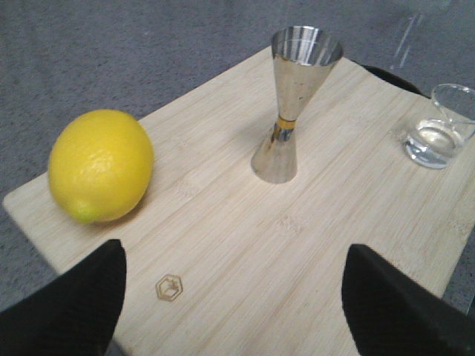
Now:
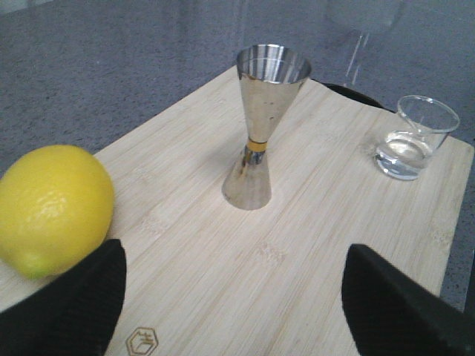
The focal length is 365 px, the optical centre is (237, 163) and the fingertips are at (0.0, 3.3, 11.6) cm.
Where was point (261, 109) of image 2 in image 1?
[291, 89]
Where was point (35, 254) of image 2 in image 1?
[85, 202]
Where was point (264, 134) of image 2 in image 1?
[293, 113]
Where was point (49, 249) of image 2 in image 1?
[97, 199]
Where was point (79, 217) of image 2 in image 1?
[123, 174]
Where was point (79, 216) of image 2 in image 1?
[123, 174]
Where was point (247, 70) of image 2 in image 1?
[281, 51]
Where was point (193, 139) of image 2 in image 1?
[228, 112]
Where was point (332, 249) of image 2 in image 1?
[349, 227]
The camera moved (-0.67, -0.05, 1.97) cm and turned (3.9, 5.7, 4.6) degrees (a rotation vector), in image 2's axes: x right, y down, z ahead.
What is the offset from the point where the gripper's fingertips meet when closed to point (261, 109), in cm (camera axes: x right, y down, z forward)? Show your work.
Same point in image 1: (291, 89)
Lens distortion: small
Corrected for the turn = (291, 89) rotated by (-3.9, -5.7, -4.6) degrees = (249, 113)
Disparity in x = 249 - 261 = -12 px
Pixels from centre = 249 - 237 = 12 px
Depth = (focal length * move right - pixels from centre * move ahead) / disparity = (365 * (-0.67) - 12 * 1.97) / (-12) = (-244.55 - 23.64) / (-12) = -268.19 / (-12) = 22.3 cm
Right of the camera = (x - centre x) * depth / focal length = (261 - 237) * 22.3 / 365 = 1.5 cm
Down from the camera = (y - centre y) * depth / focal length = (109 - 163) * 22.3 / 365 = -3.3 cm
From the fingertips = (right, down, depth) - fingertips = (1.5, -3.3, 22.3) - (0.0, 3.3, 11.6) = (1.5, -6.6, 10.7) cm
Between the fingers? no
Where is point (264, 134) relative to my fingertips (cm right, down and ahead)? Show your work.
Same point in image 1: (293, 113)
Lens distortion: small
Corrected for the turn = (293, 113) rotated by (-3.9, -5.7, -4.6) degrees = (253, 136)
Disparity in x = 253 - 264 = -11 px
Pixels from centre = 253 - 237 = 16 px
Depth = (focal length * move right - pixels from centre * move ahead) / disparity = (365 * (-0.67) - 16 * 1.97) / (-11) = (-244.55 - 31.52) / (-11) = -276.07 / (-11) = 25.1 cm
Right of the camera = (x - centre x) * depth / focal length = (264 - 237) * 25.1 / 365 = 1.9 cm
Down from the camera = (y - centre y) * depth / focal length = (134 - 163) * 25.1 / 365 = -2.0 cm
From the fingertips = (right, down, depth) - fingertips = (1.9, -2.0, 25.1) - (0.0, 3.3, 11.6) = (1.9, -5.3, 13.5) cm
Between the fingers? no
